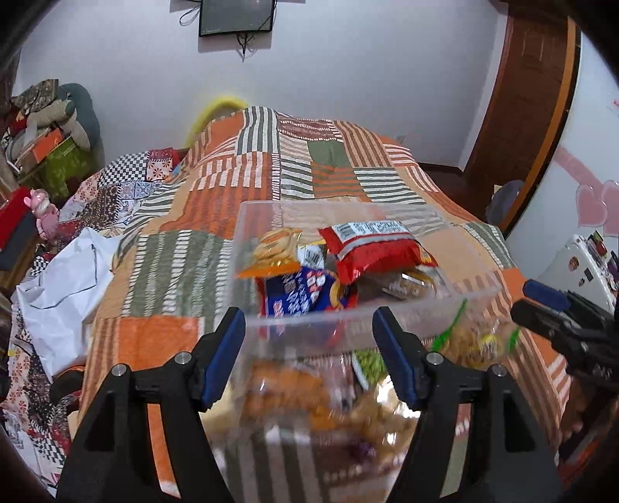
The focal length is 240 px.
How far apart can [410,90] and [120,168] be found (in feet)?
5.89

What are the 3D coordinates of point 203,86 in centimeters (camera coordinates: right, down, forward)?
(-61.4, -93.8, 102.0)

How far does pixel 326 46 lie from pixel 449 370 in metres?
1.56

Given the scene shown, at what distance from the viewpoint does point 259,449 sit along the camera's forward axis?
136mm

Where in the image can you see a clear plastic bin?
(248, 232)

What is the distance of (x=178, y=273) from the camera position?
0.816ft

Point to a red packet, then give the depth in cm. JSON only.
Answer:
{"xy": [375, 248], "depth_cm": 22.4}

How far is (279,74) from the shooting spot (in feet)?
3.62

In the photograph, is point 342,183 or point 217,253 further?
point 342,183

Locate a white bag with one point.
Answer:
(62, 294)

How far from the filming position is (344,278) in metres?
0.21

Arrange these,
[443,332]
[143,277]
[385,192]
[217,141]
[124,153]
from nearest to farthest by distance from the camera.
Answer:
[443,332] → [143,277] → [385,192] → [217,141] → [124,153]

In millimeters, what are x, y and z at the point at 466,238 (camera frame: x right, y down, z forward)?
(266, -20, 343)

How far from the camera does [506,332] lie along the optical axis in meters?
0.17

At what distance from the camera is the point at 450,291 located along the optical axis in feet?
0.86

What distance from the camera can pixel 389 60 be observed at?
3.696 feet

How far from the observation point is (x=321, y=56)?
1.06 metres

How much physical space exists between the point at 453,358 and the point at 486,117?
2276mm

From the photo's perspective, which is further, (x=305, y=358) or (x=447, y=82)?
(x=447, y=82)

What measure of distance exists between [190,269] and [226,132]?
0.48 metres
